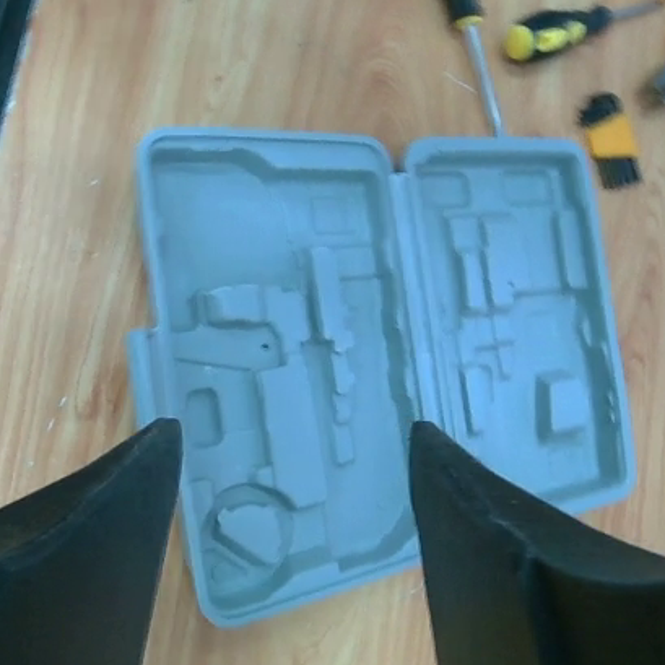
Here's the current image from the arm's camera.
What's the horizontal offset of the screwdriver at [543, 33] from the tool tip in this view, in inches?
5.2 in to the right
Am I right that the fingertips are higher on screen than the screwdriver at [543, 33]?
no
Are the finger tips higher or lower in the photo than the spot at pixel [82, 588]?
higher
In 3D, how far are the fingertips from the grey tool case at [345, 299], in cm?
15.9 cm
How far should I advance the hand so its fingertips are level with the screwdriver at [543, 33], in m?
0.281 m
